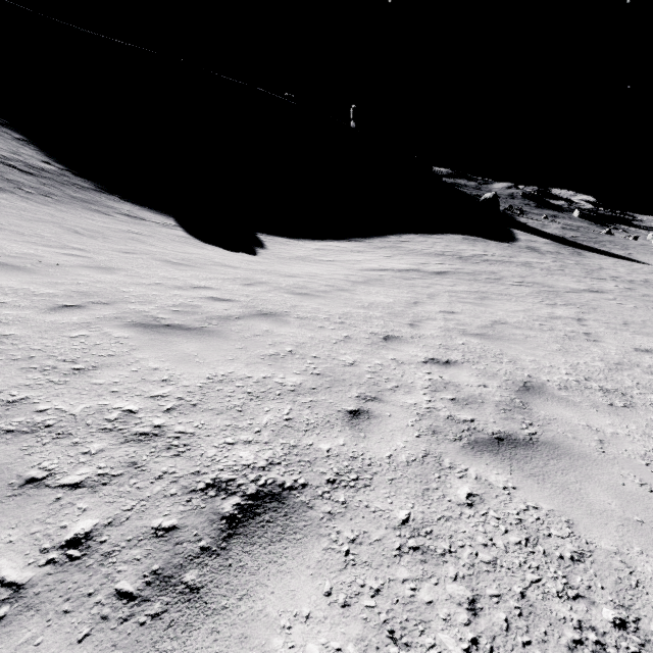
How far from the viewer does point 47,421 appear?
2248mm

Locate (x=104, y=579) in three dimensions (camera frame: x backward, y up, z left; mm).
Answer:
(-1445, -1118, 982)

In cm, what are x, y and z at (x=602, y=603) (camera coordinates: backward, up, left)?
(-175, -149, -148)

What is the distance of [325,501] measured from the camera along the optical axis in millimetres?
2078

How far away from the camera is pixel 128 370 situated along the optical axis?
10.2ft

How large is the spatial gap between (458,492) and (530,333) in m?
6.40

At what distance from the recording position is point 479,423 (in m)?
3.27

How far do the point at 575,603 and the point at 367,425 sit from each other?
1644 mm

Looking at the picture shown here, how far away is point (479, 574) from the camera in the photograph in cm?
179

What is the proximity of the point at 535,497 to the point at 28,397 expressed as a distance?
3866mm

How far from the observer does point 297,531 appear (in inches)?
72.9

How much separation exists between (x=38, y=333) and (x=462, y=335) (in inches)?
261

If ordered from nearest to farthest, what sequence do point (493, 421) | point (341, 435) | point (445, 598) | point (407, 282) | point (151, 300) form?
point (445, 598)
point (341, 435)
point (493, 421)
point (151, 300)
point (407, 282)

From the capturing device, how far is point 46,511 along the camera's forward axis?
5.44 feet

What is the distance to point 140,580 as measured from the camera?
57.9 inches

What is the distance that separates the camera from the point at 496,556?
75.2 inches

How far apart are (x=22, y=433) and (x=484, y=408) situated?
13.1 ft

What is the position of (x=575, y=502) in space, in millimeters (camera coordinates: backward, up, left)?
(-2443, -1317, -1867)

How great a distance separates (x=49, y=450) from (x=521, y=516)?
3.09 m

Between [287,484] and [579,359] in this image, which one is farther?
[579,359]

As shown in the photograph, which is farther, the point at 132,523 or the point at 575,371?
the point at 575,371

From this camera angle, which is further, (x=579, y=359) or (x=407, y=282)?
(x=407, y=282)

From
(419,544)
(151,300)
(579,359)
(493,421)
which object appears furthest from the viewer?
(579,359)
